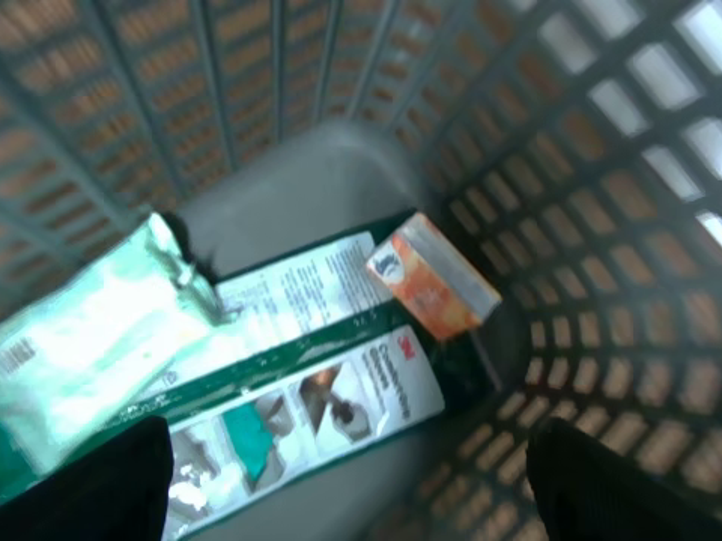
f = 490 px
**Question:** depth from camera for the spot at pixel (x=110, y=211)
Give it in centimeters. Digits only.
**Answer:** 25.5

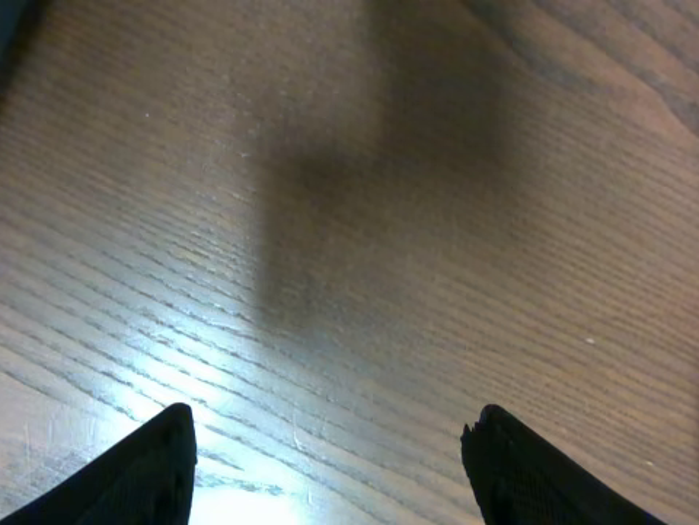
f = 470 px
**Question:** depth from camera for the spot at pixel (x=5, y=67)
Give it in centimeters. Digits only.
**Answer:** 15.5

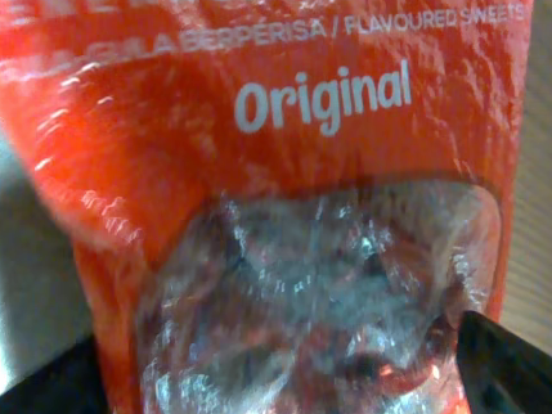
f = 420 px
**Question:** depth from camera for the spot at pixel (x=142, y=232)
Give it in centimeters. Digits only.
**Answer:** 6.3

